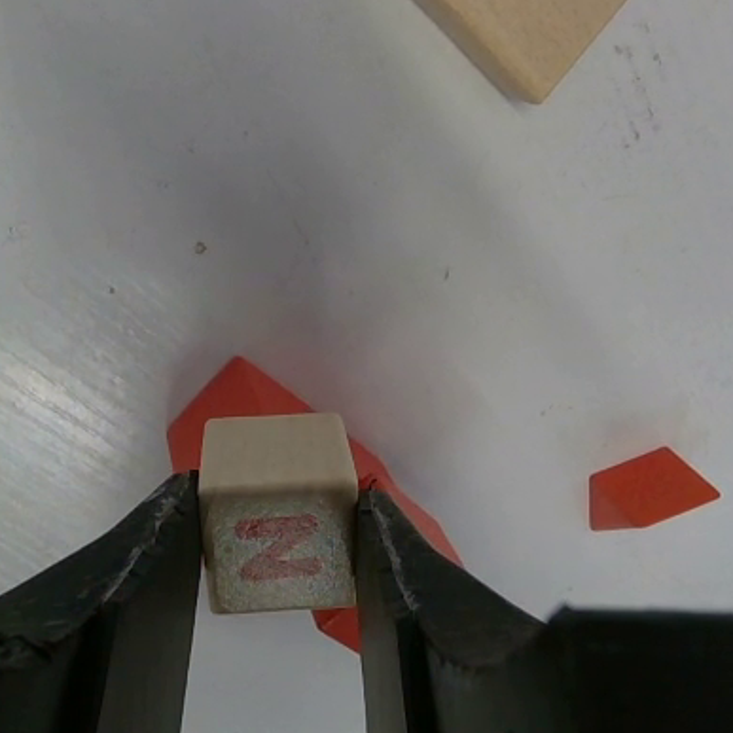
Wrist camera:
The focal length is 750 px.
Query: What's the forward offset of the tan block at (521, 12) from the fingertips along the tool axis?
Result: 7.6 cm
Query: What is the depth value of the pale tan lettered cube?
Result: 13.9 cm
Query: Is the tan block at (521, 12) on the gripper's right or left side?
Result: Right
